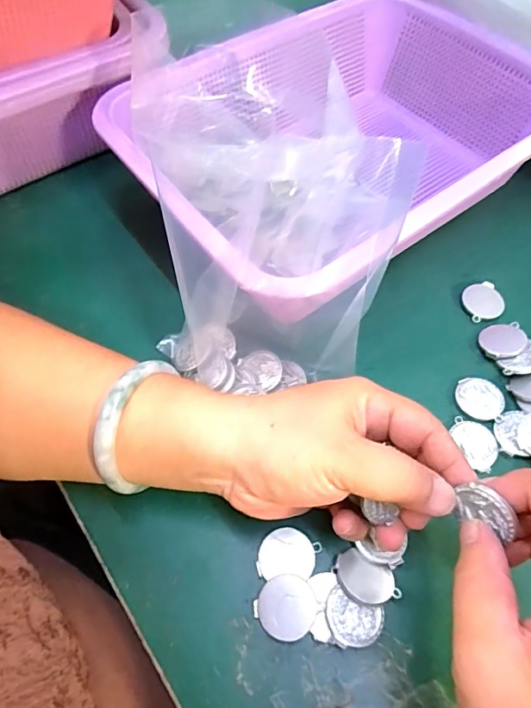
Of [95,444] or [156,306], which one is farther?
[156,306]

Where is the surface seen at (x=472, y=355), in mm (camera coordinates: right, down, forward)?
(140, 1, 323)

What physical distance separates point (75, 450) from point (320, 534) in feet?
0.44

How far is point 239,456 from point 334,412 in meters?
0.05

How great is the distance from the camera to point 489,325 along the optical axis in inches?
13.13

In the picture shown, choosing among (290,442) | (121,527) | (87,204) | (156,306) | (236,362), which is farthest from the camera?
(87,204)

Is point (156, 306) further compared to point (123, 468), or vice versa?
point (156, 306)

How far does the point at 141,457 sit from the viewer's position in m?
0.24

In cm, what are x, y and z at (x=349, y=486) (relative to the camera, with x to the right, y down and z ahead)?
(3.6, 5.6, 20.5)

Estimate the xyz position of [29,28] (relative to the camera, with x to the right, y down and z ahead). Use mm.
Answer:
(-158, -218, 327)

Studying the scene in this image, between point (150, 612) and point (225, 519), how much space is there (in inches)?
2.25

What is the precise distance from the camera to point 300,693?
230 millimetres

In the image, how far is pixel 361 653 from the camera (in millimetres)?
238

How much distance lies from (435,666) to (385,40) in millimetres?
481

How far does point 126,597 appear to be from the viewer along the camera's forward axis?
9.92 inches

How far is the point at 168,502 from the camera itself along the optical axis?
0.27 m

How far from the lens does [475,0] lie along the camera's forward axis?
38.0cm

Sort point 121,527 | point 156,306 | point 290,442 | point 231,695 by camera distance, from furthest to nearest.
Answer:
1. point 156,306
2. point 121,527
3. point 231,695
4. point 290,442

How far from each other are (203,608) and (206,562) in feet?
0.07

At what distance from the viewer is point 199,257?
0.27m

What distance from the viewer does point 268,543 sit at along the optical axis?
26.1 cm

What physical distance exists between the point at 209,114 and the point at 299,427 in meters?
0.27
